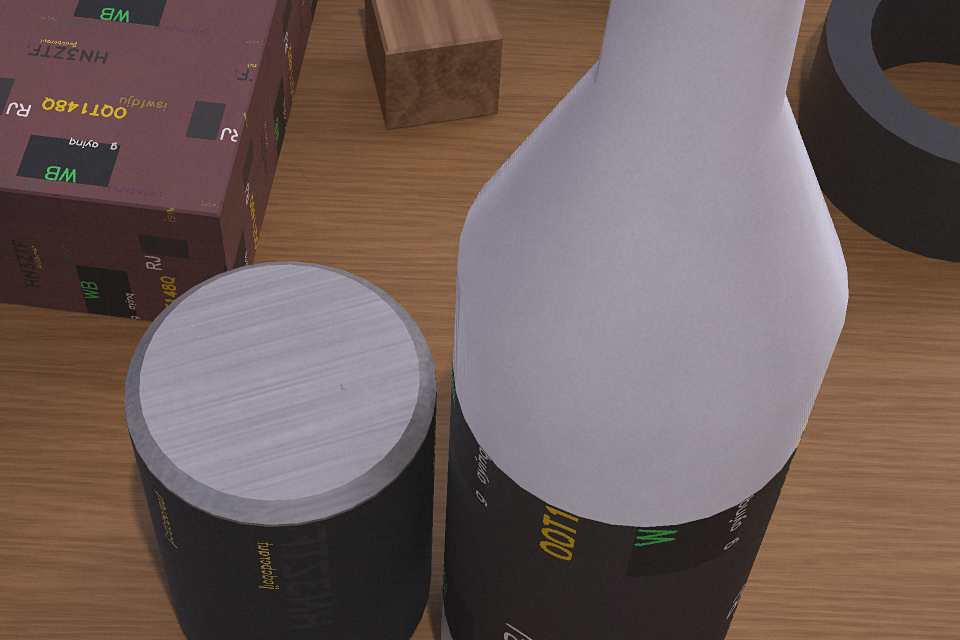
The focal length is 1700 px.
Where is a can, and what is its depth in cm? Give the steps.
Location: (288, 455)
Endpoints: (134, 450), (434, 450)
Size in the image = 434 - 134 = 300 px
Real size ~ 7.1 cm
Distance from the camera = focal length * real size / size in the image = 1700 * 7.1 / 300 = 40.2 cm
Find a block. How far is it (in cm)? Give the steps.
Location: (433, 59)
Endpoints: (370, 64), (500, 64)
Size in the image = 500 - 370 = 130 px
Real size ~ 4.7 cm
Distance from the camera = focal length * real size / size in the image = 1700 * 4.7 / 130 = 61.5 cm
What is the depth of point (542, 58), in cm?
61.3
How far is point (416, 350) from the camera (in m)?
0.409
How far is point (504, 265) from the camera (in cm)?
31.2
